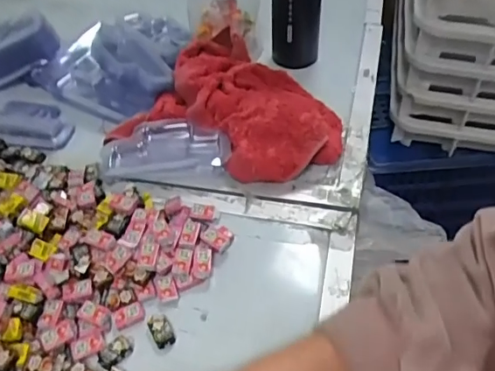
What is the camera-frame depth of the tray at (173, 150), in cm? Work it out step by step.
Opposite edges: (100, 156), (229, 141)
Real size across the view ≈ 14.5 cm
Apparent size = √((229 − 100)² + (156 − 141)²) = 130 px
Focal length ≈ 510 px
Depth = focal length × real size / apparent size = 510 × 14.5 / 130 = 56.9 cm
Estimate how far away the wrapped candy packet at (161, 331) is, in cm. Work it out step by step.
Opposite edges: (155, 314), (168, 345)
Real size across the view ≈ 2.9 cm
Apparent size = √((168 − 155)² + (345 − 314)²) = 34 px
Depth = focal length × real size / apparent size = 510 × 2.9 / 34 = 43.5 cm
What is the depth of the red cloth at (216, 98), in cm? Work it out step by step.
Opposite edges: (187, 46), (332, 164)
Real size across the view ≈ 21.7 cm
Apparent size = √((332 − 187)² + (164 − 46)²) = 187 px
Depth = focal length × real size / apparent size = 510 × 21.7 / 187 = 59.2 cm
